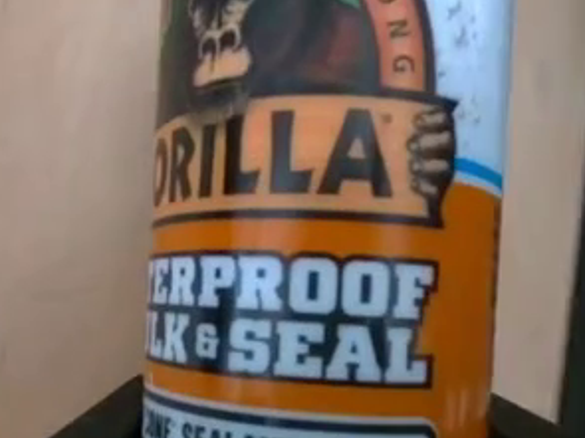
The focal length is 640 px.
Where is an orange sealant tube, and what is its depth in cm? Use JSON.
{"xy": [336, 30], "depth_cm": 6.8}
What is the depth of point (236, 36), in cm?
7.1
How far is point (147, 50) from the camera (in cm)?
14.2
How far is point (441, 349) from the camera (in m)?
0.07
